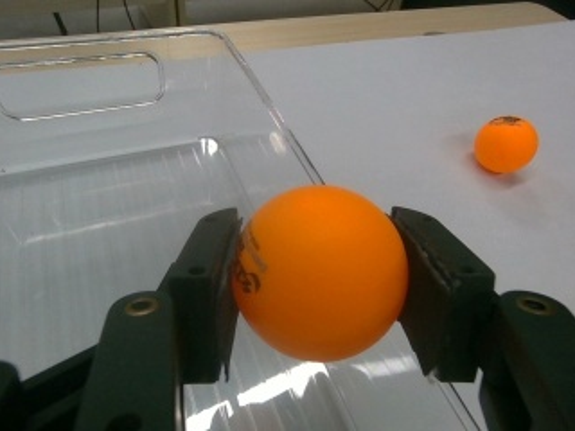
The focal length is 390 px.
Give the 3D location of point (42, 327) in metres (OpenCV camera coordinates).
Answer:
(-0.115, 0.053, 0.179)

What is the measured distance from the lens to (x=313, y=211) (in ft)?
0.237

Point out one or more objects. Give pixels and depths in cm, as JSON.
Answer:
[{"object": "held ball", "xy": [318, 272], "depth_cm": 6.8}]

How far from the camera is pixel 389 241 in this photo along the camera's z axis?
0.241 feet

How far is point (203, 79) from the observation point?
0.776 ft

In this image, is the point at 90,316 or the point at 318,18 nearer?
the point at 90,316

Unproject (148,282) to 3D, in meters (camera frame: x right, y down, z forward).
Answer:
(-0.072, 0.035, 0.199)

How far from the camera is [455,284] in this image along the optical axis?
6.2 centimetres

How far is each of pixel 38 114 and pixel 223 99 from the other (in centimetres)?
10.8

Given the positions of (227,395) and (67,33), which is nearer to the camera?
(227,395)

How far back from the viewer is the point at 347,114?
0.315 m

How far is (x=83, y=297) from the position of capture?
191 mm

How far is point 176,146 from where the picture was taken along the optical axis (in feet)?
0.866

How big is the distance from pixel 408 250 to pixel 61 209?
0.211 meters

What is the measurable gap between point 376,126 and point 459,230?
0.107 m

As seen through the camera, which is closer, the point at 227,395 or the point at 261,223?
the point at 261,223

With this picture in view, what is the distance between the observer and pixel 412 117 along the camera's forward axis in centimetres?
32.5

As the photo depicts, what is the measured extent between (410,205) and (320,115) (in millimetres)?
103
